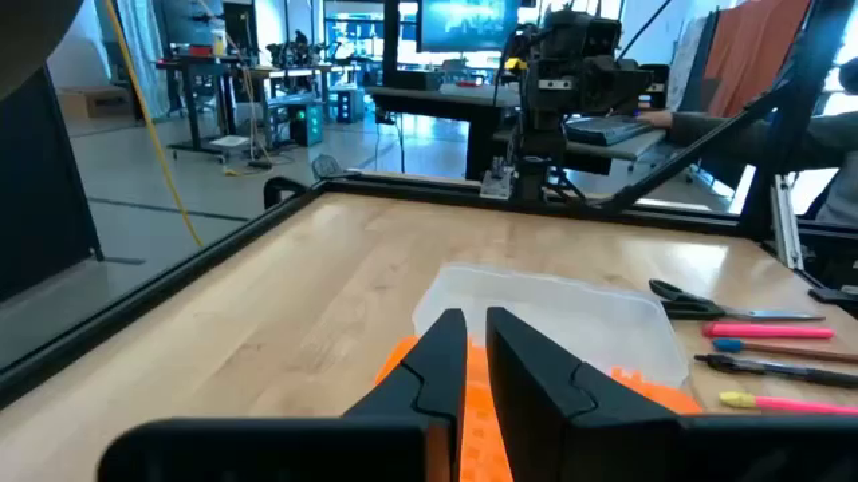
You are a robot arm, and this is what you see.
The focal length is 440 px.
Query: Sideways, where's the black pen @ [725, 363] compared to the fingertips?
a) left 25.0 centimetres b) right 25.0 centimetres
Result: b) right 25.0 centimetres
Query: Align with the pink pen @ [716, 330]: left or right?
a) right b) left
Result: a) right
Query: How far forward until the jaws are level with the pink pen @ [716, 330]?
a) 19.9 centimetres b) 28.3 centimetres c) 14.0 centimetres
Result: b) 28.3 centimetres
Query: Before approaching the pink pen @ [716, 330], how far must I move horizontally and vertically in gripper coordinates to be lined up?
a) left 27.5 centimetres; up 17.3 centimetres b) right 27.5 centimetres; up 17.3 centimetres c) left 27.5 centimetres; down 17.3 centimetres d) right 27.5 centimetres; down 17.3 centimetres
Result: d) right 27.5 centimetres; down 17.3 centimetres
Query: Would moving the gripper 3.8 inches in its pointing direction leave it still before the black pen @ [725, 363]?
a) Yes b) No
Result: a) Yes
